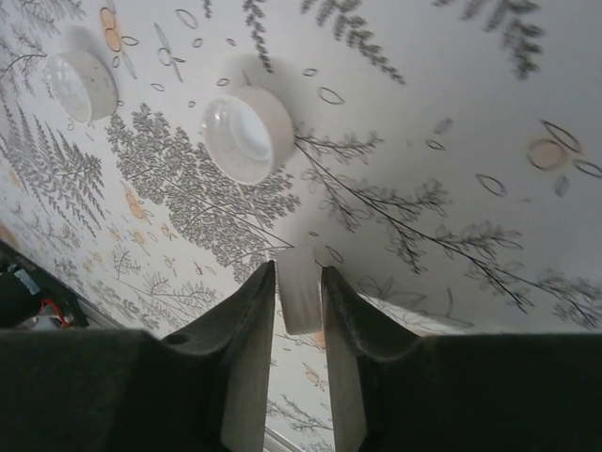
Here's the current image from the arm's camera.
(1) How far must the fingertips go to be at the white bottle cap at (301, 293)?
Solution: 1.1 cm
